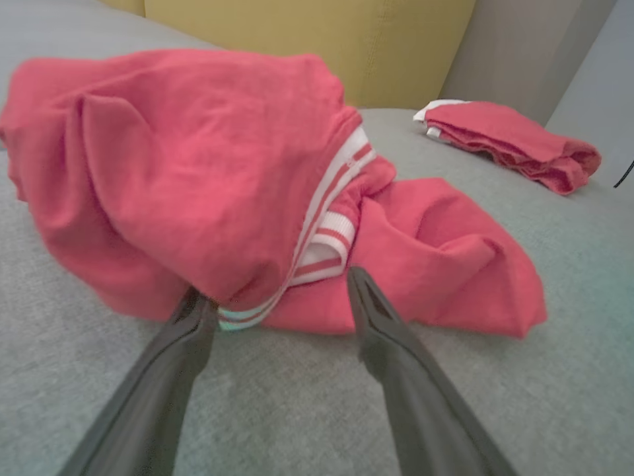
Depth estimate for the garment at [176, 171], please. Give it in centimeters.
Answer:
That's 8.9cm.
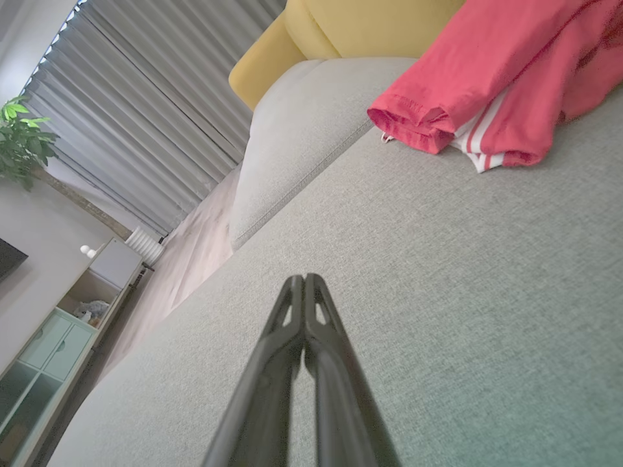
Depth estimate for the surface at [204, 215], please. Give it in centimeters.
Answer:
That's 314.4cm.
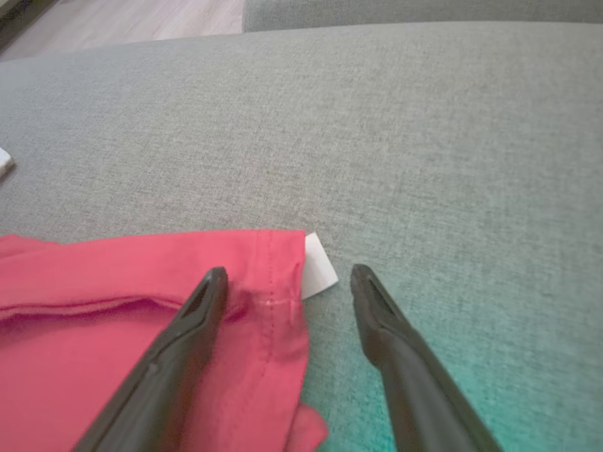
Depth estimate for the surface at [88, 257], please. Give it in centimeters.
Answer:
That's 12.8cm.
